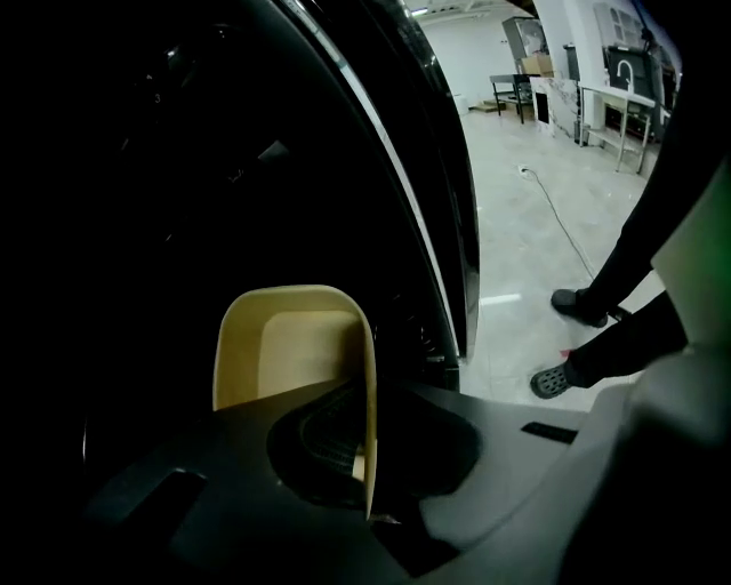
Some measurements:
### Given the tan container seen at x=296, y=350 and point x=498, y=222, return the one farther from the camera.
Point x=498, y=222

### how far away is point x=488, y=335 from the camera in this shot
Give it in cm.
73.8 cm

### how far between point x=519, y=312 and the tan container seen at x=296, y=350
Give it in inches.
40.0 in

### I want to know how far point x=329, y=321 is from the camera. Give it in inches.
5.5 in

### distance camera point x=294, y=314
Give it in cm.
14.2 cm

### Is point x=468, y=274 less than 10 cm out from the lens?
No

